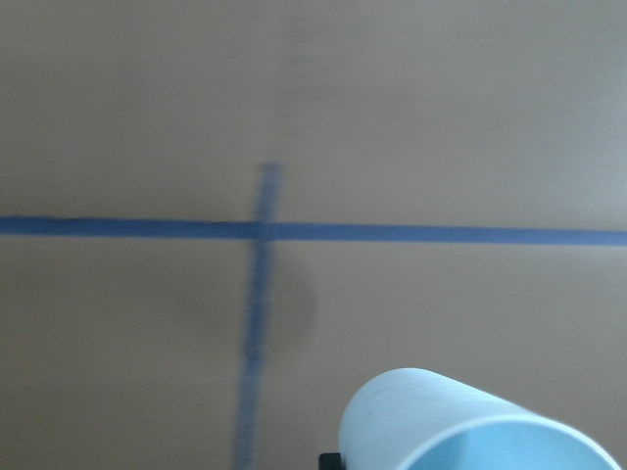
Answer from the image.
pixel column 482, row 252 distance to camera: 296 mm
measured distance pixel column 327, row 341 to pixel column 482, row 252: 116 mm
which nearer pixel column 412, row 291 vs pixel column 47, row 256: pixel column 47, row 256
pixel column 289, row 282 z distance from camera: 270 mm
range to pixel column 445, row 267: 290 mm
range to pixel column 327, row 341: 274 mm
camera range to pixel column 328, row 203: 277 mm
